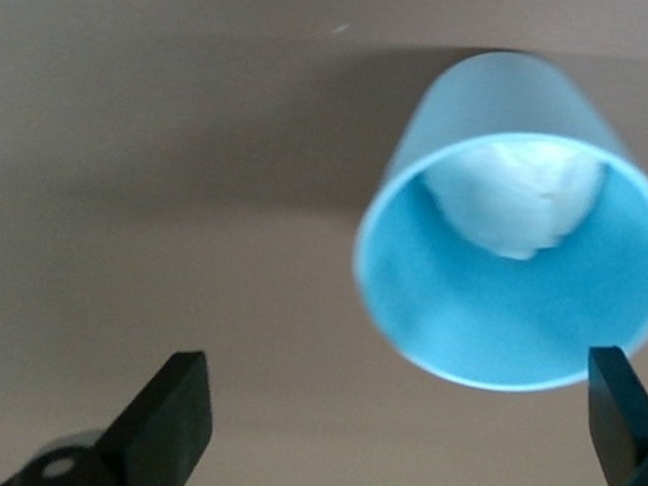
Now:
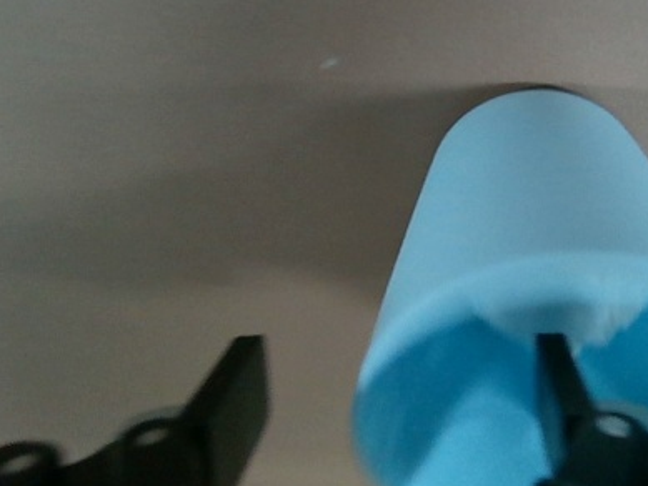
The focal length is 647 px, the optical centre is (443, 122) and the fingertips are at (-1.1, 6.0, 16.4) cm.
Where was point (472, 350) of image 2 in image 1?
[445, 256]
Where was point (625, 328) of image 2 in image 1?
[565, 234]
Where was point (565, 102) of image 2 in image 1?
[527, 62]
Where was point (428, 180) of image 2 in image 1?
[410, 125]
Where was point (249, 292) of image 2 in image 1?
[261, 224]
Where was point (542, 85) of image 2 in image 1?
[508, 49]
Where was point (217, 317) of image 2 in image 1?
[234, 246]
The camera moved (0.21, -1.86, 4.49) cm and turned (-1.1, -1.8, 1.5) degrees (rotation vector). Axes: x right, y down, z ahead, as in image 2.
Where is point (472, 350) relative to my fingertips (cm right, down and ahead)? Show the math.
Match in image 1: (445, 256)
Lens distortion: small
With the camera's turn undone = (445, 256) rotated by (1.1, 1.8, -1.5) degrees = (469, 243)
Disparity in y = 243 - 350 = -107 px
Pixels from centre = 243 - 122 = 121 px
Depth = (focal length * move down - pixels from centre * move ahead) / disparity = (647 * (-1.86) - 121 * 4.49) / (-107) = (-1203.42 - 543.29) / (-107) = -1746.71 / (-107) = 16.3 cm
Right of the camera = (x - centre x) * depth / focal length = (472 - 443) * 16.3 / 647 = 0.7 cm
Down from the camera = (y - centre y) * depth / focal length = (350 - 122) * 16.3 / 647 = 5.7 cm
Offset = (right, down, depth) - fingertips = (0.7, 5.7, 16.3) - (-1.1, 6.0, 16.4) = (1.8, -0.3, -0.1) cm
Between the fingers? yes
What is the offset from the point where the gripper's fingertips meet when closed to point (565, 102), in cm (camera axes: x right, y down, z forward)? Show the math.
Match in image 1: (527, 62)
Lens distortion: small
With the camera's turn undone = (527, 62) rotated by (1.1, 1.8, -1.5) degrees = (546, 47)
Disparity in y = 47 - 102 = -55 px
Pixels from centre = 47 - 122 = -75 px
Depth = (focal length * move down - pixels from centre * move ahead) / disparity = (647 * (-1.86) - (-75) * 4.49) / (-55) = (-1203.42 - (-336.75)) / (-55) = -866.67 / (-55) = 15.8 cm
Right of the camera = (x - centre x) * depth / focal length = (565 - 443) * 15.8 / 647 = 3.0 cm
Down from the camera = (y - centre y) * depth / focal length = (102 - 122) * 15.8 / 647 = -0.5 cm
Offset = (right, down, depth) - fingertips = (3.0, -0.5, 15.8) - (-1.1, 6.0, 16.4) = (4.1, -6.5, -0.6) cm
Between the fingers? no
